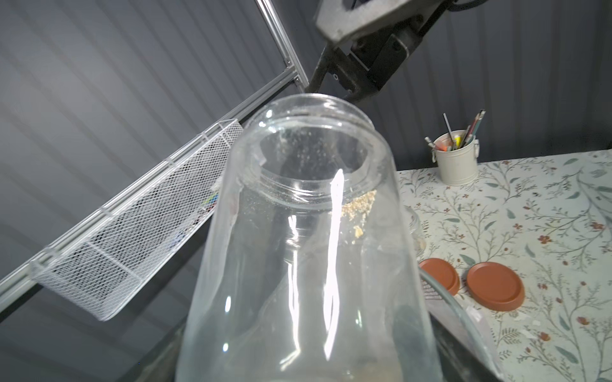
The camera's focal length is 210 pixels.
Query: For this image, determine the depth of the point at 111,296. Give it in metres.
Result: 0.333 m.
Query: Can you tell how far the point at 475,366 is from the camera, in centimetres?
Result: 5.8 cm.
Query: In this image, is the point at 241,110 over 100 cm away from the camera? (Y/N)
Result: N.
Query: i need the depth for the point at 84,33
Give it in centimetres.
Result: 38.8 cm.
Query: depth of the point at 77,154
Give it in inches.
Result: 14.9 in.
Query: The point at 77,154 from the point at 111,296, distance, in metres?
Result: 0.242 m.
